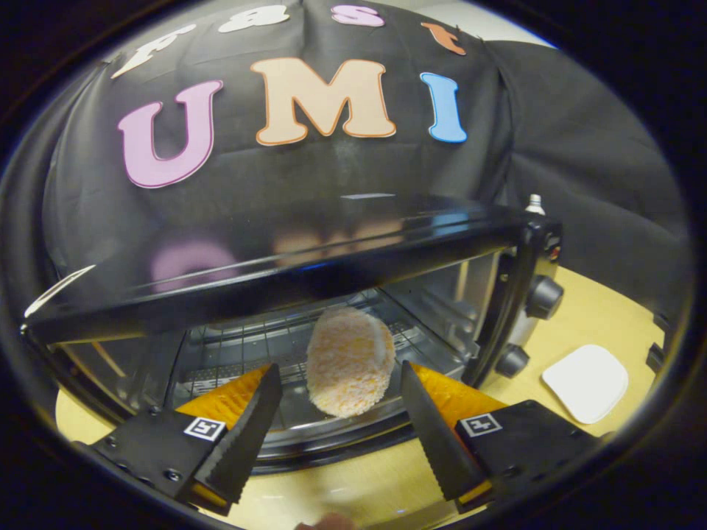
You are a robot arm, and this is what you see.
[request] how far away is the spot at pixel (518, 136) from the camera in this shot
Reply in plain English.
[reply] The spot at pixel (518, 136) sits about 65.2 centimeters away.
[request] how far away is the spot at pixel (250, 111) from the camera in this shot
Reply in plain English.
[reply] The spot at pixel (250, 111) sits about 40.1 centimeters away.
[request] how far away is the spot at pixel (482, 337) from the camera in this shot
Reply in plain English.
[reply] The spot at pixel (482, 337) sits about 15.4 centimeters away.
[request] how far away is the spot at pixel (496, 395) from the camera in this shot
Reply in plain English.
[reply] The spot at pixel (496, 395) sits about 18.4 centimeters away.
